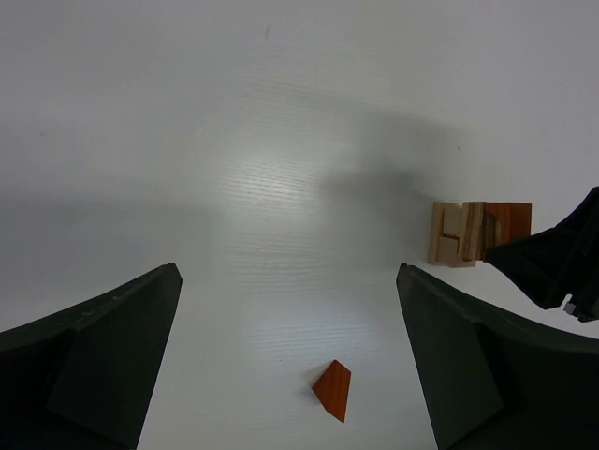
| the reddish-brown block @ (331,388) left/right of gripper | right |
| the reddish-brown block @ (331,388) depth from viewpoint | 16 in |
